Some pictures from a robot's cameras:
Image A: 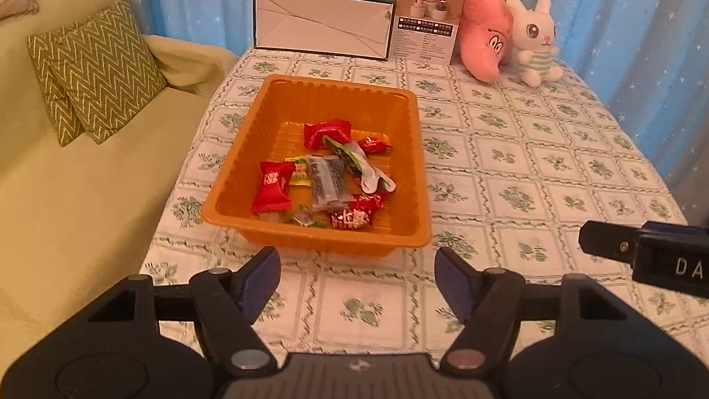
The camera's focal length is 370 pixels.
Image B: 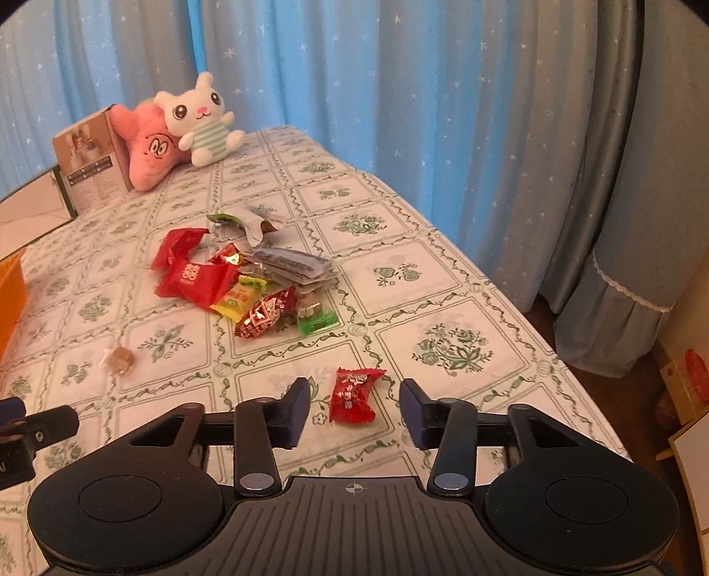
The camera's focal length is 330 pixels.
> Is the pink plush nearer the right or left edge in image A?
right
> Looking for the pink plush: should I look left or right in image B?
left
